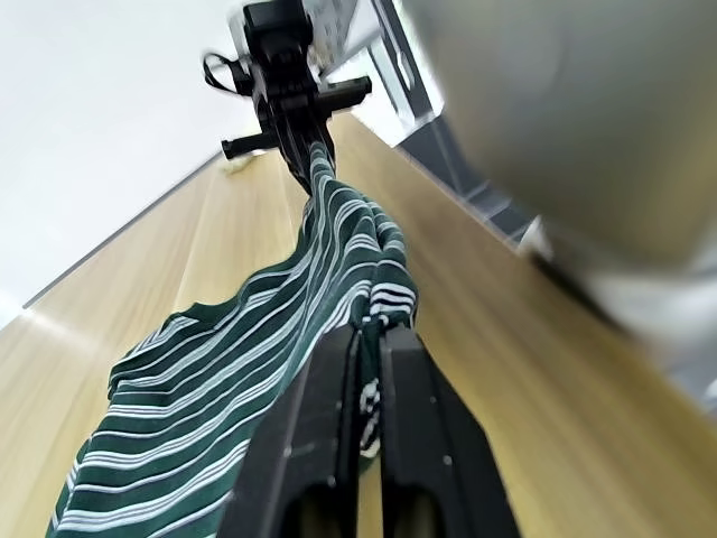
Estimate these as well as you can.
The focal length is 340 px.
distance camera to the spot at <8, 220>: 28.1 inches
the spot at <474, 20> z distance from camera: 4.4 inches
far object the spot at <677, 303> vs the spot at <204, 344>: the spot at <204, 344>
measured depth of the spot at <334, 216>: 7.5 inches
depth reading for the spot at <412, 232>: 9.6 inches
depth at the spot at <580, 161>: 4.5 inches
